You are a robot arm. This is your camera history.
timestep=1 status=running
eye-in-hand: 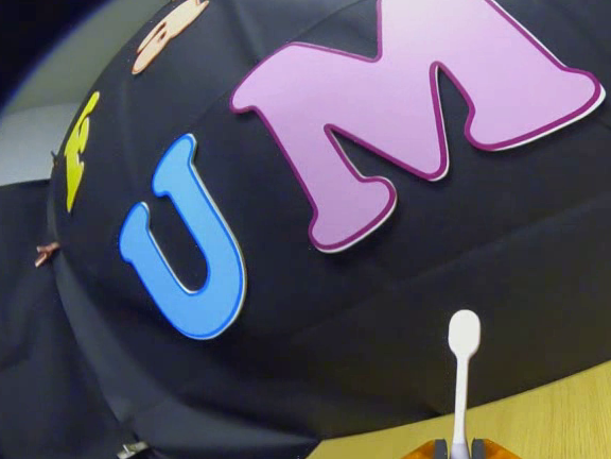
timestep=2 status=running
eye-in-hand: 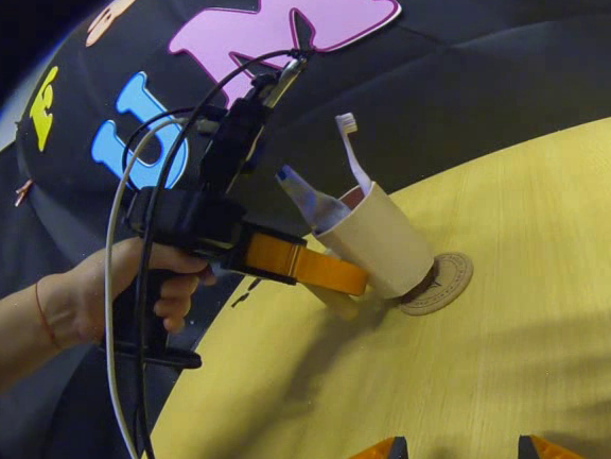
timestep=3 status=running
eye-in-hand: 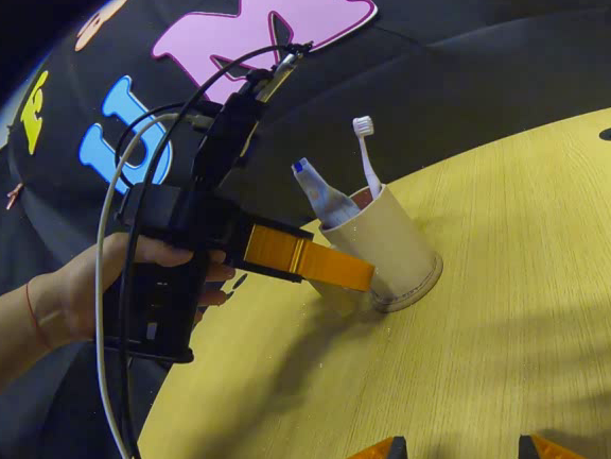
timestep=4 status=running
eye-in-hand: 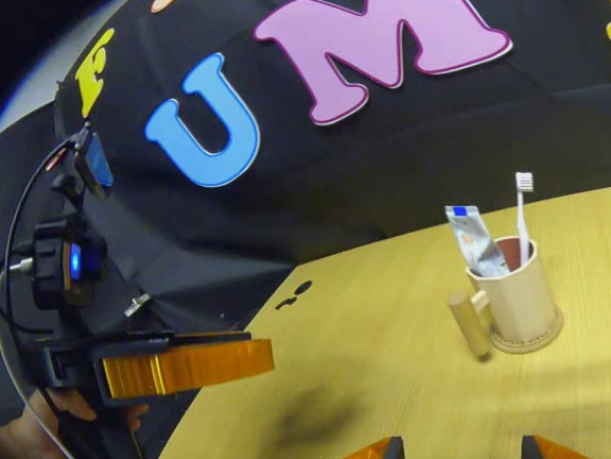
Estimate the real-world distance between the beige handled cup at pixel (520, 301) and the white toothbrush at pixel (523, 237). 2.9 inches
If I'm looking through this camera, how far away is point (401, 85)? 19.7 inches
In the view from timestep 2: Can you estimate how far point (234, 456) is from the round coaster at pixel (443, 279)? 13.5 inches
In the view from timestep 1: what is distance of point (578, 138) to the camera 9.3 inches
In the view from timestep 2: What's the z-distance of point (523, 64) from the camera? 15.3 inches
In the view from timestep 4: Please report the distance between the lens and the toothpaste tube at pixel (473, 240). 11.7 inches
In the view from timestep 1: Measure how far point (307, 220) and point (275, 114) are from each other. 6.1 inches
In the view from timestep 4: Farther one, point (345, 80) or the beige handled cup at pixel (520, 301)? Point (345, 80)
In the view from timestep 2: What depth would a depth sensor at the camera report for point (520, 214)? 12.8 inches
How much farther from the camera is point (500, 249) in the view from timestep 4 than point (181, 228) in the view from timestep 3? 3.0 inches
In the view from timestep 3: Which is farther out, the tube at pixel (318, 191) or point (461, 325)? The tube at pixel (318, 191)
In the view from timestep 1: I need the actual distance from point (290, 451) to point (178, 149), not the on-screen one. 25.9 inches
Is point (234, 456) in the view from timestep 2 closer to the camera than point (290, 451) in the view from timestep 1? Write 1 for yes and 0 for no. 1
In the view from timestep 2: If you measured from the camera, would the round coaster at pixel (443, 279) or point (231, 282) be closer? The round coaster at pixel (443, 279)
